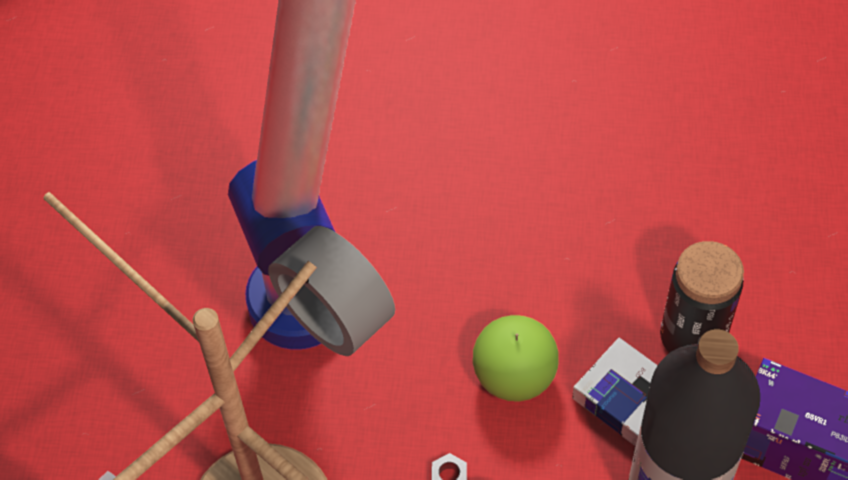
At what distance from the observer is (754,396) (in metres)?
1.239

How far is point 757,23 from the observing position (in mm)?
1746

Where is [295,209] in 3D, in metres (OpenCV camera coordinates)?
(-0.113, -0.027, 1.371)

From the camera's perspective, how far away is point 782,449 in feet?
4.663

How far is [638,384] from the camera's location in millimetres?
1488

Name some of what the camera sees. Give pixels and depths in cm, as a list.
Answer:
- box [617, 389]: 148.6 cm
- jar [701, 294]: 141.5 cm

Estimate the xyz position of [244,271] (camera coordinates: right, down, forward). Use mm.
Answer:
(-183, 32, 1593)

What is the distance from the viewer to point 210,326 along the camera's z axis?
1129mm

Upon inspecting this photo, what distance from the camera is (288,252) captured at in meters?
1.261

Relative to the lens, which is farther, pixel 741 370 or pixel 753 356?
pixel 753 356

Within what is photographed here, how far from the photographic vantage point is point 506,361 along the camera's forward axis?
4.770 ft

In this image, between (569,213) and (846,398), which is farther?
(569,213)

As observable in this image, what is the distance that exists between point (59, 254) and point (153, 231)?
0.322 ft

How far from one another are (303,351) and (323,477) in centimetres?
14.2

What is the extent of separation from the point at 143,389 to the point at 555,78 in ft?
1.835

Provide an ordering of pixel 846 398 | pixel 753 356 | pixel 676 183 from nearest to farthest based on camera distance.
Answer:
pixel 846 398 → pixel 753 356 → pixel 676 183

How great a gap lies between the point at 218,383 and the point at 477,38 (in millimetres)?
673

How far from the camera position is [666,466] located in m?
1.293
